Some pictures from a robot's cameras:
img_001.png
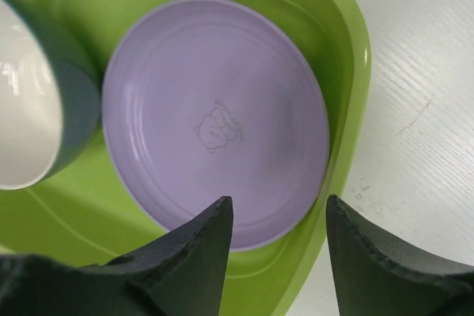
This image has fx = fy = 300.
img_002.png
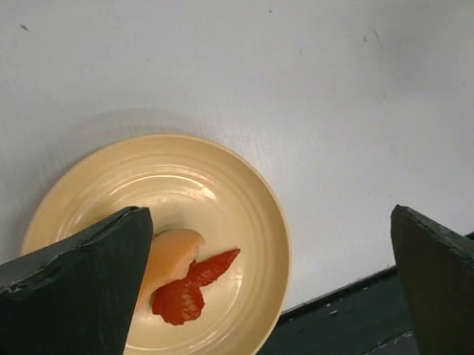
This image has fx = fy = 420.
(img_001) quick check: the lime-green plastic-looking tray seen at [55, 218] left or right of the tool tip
left
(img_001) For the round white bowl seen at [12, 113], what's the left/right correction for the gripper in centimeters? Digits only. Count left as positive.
26.0
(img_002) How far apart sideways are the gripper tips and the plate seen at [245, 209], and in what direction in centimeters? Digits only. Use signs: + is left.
2.3
